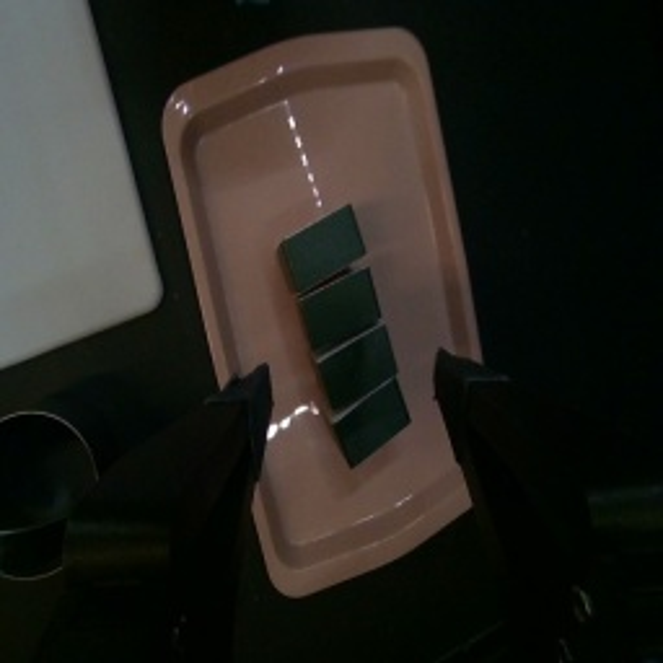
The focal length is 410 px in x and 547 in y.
Give a pixel on a pink tray, and its distance along the optical axis in cm.
(293,135), 23 cm
Estimate the distance that separates the spot at (532,200) and the spot at (524,444). (Unit: cm) A rough figure will do.
Around 22 cm.
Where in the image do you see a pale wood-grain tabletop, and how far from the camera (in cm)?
I can't see the pale wood-grain tabletop here.
If I'm looking through this camera, how far away is the spot at (376,560)? (Unit: cm) A rough figure will do.
Maybe 24 cm.
